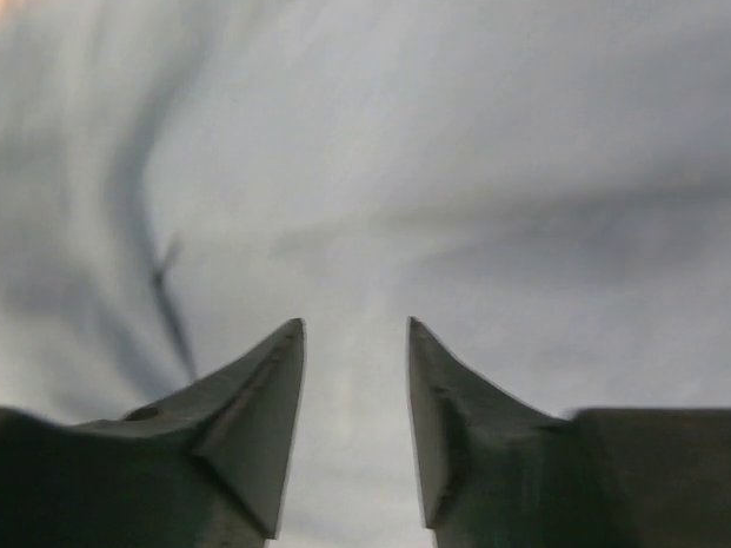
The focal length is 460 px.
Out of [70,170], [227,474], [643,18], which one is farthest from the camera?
[70,170]

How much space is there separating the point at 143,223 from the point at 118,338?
0.234 ft

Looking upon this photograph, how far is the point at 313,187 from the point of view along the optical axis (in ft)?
0.662

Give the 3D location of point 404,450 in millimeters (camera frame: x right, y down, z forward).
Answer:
(19, 88, 229)

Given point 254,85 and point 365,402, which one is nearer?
point 254,85

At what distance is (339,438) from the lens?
23.7 centimetres

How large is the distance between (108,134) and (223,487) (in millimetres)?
206

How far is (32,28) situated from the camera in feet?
0.703

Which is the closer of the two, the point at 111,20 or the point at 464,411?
the point at 464,411

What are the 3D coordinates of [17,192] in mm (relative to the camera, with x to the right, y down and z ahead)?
(-184, -43, 244)

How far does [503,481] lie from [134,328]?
0.805 feet

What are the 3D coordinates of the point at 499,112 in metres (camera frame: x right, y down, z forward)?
(0.051, -0.061, 0.175)

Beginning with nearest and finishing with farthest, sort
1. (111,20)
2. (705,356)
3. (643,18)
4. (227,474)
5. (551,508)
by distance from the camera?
(551,508) → (227,474) → (643,18) → (705,356) → (111,20)

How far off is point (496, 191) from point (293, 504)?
202mm

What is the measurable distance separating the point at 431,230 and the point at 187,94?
4.84 inches

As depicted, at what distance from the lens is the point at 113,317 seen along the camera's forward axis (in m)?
0.252

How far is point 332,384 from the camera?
22.9 centimetres

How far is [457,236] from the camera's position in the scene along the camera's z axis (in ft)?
0.631

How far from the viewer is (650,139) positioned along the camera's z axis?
165 millimetres

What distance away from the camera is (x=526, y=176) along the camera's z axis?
0.587 ft

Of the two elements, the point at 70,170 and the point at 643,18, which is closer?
the point at 643,18

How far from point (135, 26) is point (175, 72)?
0.026 metres

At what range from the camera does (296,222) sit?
0.209 meters
